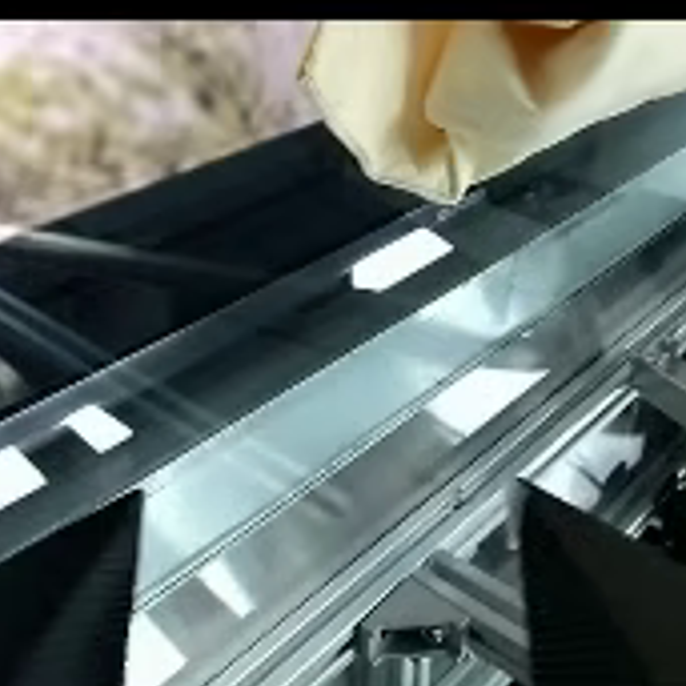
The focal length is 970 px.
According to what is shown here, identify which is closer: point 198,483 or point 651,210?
point 198,483

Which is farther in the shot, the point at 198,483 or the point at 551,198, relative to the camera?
the point at 551,198

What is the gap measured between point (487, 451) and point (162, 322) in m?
0.193

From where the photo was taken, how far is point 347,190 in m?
0.307

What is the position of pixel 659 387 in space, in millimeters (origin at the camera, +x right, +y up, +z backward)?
(147, -21, -451)

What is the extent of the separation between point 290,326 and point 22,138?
0.112 meters

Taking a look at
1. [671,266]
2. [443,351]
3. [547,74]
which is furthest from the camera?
[671,266]

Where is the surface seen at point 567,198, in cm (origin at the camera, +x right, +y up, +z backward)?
(9.1, 5.8, -39.4)

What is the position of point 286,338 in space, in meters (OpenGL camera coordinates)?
(-0.017, 0.001, -0.299)

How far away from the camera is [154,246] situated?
254 millimetres

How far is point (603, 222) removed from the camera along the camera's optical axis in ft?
1.362

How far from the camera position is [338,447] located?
1.054ft

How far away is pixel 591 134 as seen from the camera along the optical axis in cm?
41.7

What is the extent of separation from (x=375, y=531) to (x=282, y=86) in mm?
172

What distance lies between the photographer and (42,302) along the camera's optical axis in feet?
0.764

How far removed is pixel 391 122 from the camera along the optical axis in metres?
0.261

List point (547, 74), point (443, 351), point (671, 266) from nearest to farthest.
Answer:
point (547, 74)
point (443, 351)
point (671, 266)

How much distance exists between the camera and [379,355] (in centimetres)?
32.1

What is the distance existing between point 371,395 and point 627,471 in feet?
0.965

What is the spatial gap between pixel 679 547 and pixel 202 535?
1.355 ft

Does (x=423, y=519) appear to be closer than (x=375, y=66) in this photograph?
No

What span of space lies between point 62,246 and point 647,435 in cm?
41.7

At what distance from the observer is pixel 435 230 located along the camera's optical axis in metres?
0.345
